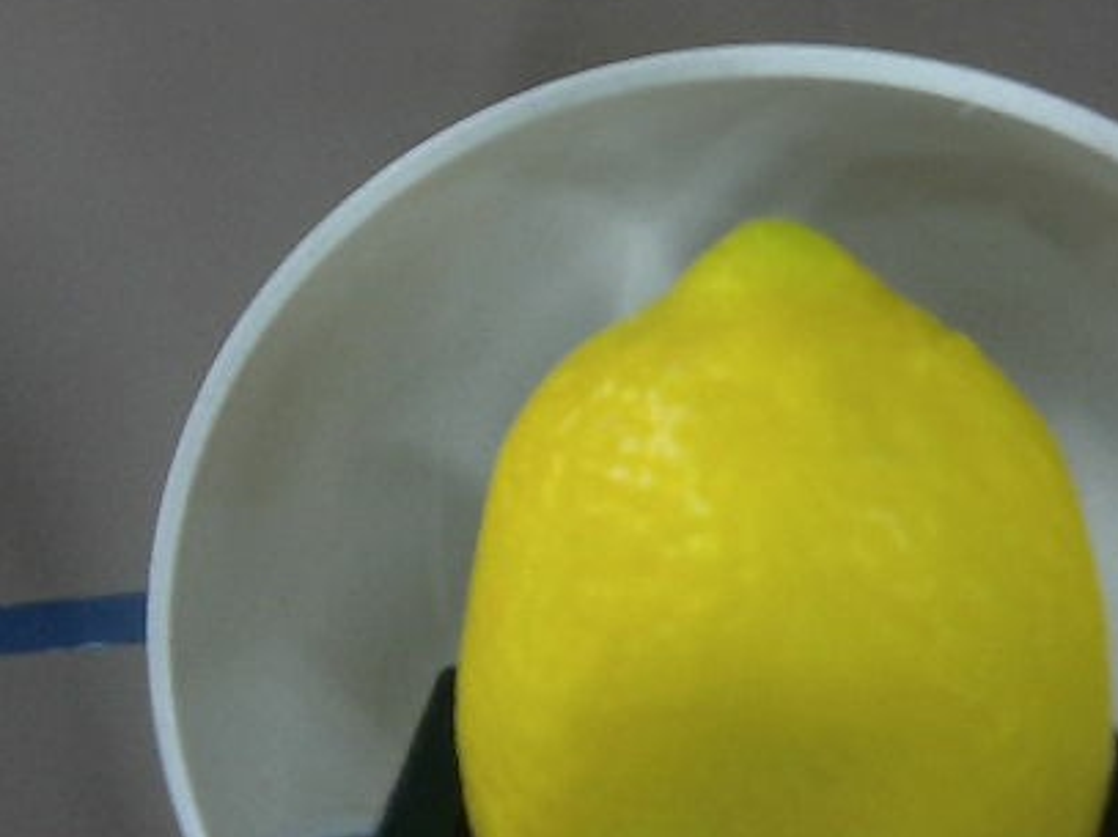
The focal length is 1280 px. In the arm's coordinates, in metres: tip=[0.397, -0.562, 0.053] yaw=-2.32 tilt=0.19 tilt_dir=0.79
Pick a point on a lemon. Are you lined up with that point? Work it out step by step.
Lemon: pixel (781, 679)
Where the gripper would land: (788, 576)
Error right in the picture ≈ 0.008 m
Error up in the picture ≈ 0.024 m (measured parallel to the ground, though from here the point appears below the landing spot)
Picture right, in the arm's axes = (cos(yaw), sin(yaw)) = (cos(-2.32), sin(-2.32)) = (-0.681, -0.732)
Picture up, in the arm's axes = (-sin(yaw), cos(yaw)) = (0.732, -0.681)
Move = error right * picture right + error up * picture up = 0.008 * (-0.681, -0.732) + 0.024 * (0.732, -0.681) = (0.012, -0.022) m
Goal = tip + move = (0.397, -0.562) + (0.012, -0.022) = (0.409, -0.584) m
Distance to move = sqrt(0.012^2 + (-0.022)^2) = 0.025 m
Lined up (within 0.02 m)? 0.025 >= 0.02, so no
